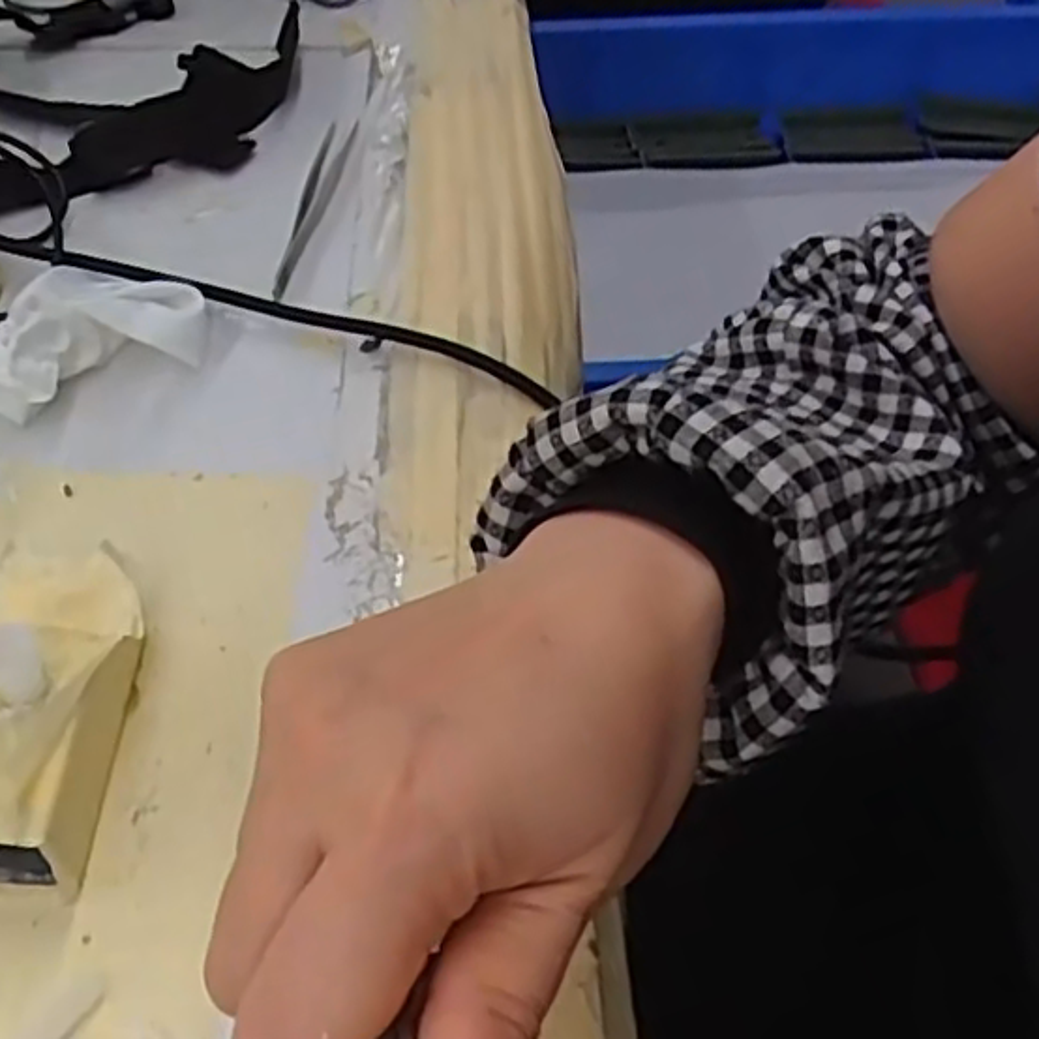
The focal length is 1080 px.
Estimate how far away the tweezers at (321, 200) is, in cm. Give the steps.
Edges: (349, 123), (276, 299)
Real size parallel to the image plane ≈ 7.9 cm
Size in pixels = √((349 − 276)² + (299 − 123)²) = 191 px
Distance from the camera = focal length × real size / size in pixels = 1080 × 7.9 / 191 = 44.7 cm
